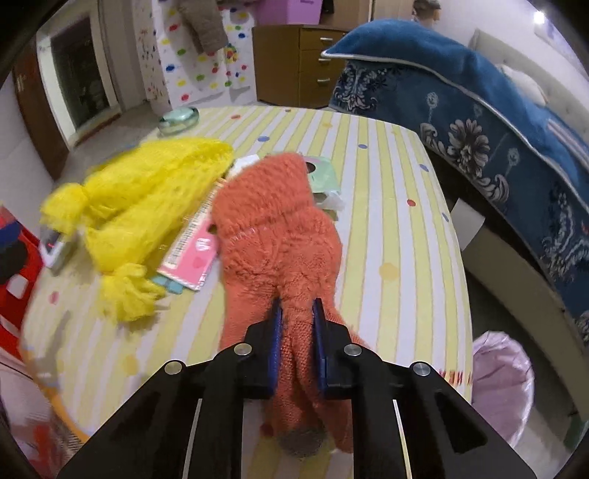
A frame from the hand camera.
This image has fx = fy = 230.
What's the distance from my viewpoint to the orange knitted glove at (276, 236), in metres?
0.140 metres.
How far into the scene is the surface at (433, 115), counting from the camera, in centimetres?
31.9 centimetres.
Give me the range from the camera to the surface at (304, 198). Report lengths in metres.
0.147 metres.
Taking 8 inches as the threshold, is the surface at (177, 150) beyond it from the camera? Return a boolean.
False
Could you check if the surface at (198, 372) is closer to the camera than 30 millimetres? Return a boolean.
False
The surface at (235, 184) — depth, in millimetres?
146 millimetres.
